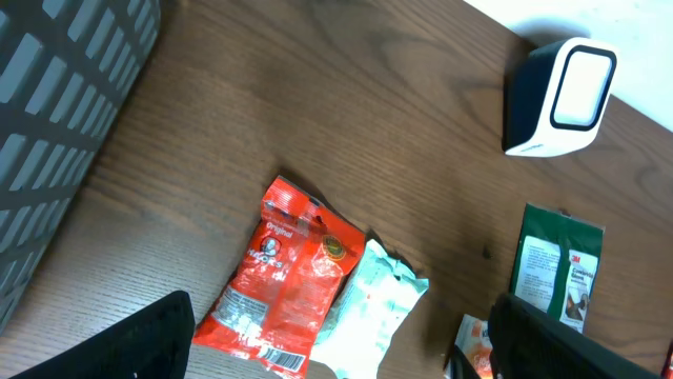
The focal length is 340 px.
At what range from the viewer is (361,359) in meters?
0.34

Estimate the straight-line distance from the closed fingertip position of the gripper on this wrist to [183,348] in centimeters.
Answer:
4.2

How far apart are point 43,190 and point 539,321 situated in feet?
0.80

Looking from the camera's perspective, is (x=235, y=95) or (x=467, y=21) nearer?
(x=235, y=95)

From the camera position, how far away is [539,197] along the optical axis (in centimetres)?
44.0

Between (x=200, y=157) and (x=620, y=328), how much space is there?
0.60 m

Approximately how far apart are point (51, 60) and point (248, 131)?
0.19 metres

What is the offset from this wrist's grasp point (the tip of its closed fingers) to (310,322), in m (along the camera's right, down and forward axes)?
(-0.025, 0.087, 0.217)

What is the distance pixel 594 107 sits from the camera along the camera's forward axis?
0.37 metres

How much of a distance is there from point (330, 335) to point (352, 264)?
0.232ft

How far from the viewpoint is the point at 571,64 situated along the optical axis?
0.35m

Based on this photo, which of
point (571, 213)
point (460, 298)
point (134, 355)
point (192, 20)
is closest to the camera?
point (134, 355)

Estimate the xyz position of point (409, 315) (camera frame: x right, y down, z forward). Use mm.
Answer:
(79, 139, 380)

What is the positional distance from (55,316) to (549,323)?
0.35 metres

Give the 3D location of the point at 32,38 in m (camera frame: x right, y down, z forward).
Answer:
(-0.113, -0.056, 0.125)

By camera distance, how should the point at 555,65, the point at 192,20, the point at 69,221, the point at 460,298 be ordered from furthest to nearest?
the point at 460,298 > the point at 555,65 > the point at 192,20 > the point at 69,221

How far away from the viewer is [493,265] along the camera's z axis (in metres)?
0.42

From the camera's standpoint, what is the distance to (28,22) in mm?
120

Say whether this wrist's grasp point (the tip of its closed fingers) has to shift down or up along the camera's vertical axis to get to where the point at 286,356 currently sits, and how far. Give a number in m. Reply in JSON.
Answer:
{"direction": "down", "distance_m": 0.116}

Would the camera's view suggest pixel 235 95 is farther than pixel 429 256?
No

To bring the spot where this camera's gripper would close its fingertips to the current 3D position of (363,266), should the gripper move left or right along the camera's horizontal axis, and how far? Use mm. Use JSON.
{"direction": "right", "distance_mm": 25}

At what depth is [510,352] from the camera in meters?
0.08

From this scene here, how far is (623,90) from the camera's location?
47.2 centimetres

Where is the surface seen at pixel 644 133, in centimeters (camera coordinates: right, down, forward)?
(45.5, -8.5, 50.3)

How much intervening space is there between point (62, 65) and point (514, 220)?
45.1cm

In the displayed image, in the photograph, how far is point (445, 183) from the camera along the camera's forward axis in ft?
1.30

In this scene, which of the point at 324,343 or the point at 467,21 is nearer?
the point at 324,343
